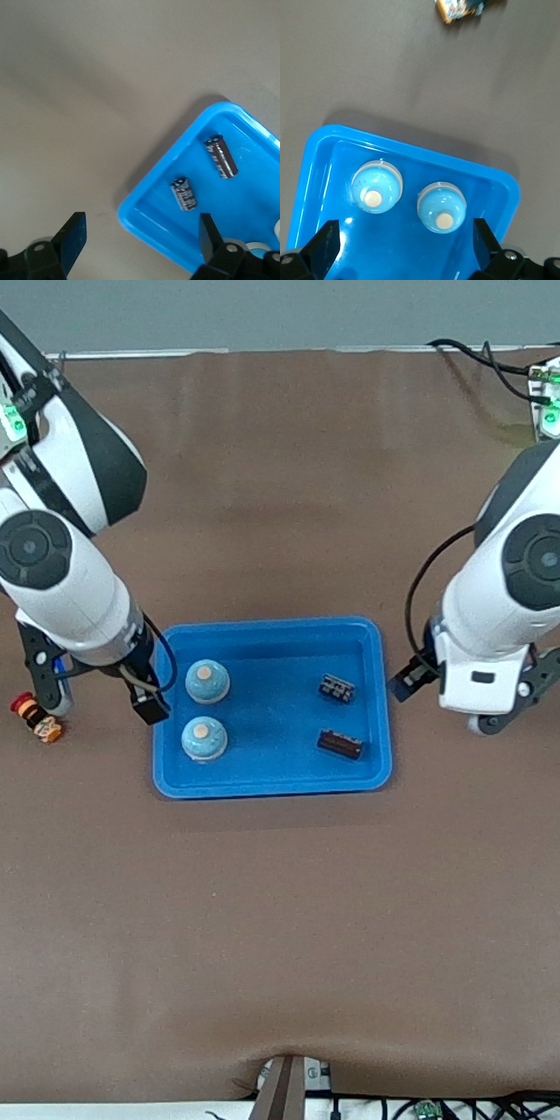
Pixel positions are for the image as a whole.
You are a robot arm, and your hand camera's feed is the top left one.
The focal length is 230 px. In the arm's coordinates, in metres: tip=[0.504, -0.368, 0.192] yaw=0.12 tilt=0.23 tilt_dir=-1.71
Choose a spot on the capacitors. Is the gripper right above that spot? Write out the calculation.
Capacitors: at (184, 194)
Spot straight below the gripper: (157, 143)
Gap right in the picture: about 0.041 m
Gap up in the picture: about -0.071 m
Picture right, in the arm's axes = (cos(yaw), sin(yaw)) = (cos(0.12), sin(0.12)) = (0.993, 0.120)
Picture up, in the arm's axes = (-sin(yaw), cos(yaw)) = (-0.120, 0.993)
Move = gap right * picture right + gap up * picture up = 0.041 * (0.993, 0.120) + (-0.071) * (-0.120, 0.993) = (0.049, -0.066) m
New position = tip + move = (0.504, -0.368) + (0.049, -0.066) = (0.553, -0.434) m
Distance to move = sqrt(0.049^2 + (-0.066)^2) = 0.082 m
Lined up (within 0.02 m)? 0.082 >= 0.02, so no
